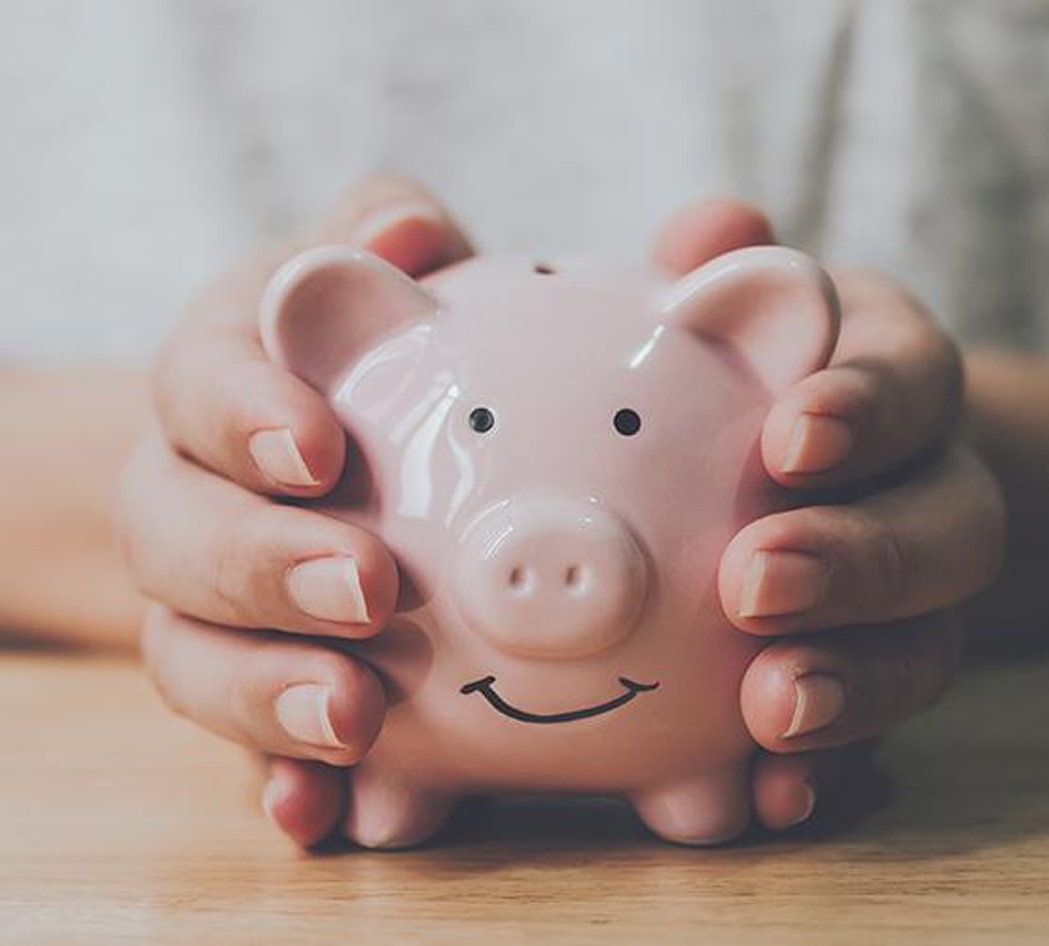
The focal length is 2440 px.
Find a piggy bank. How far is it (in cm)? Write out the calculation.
Location: (551, 519)
Edge pixels: (546, 269), (563, 791)
Apparent span = √((563 - 546)² + (791 - 269)²) = 522 px
True span ≈ 6.9 cm
Distance = focal length × true span / apparent span = 2440 × 6.9 / 522 = 32.3 cm
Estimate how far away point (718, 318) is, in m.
0.33
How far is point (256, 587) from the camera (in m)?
0.33
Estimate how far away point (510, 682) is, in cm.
31.9
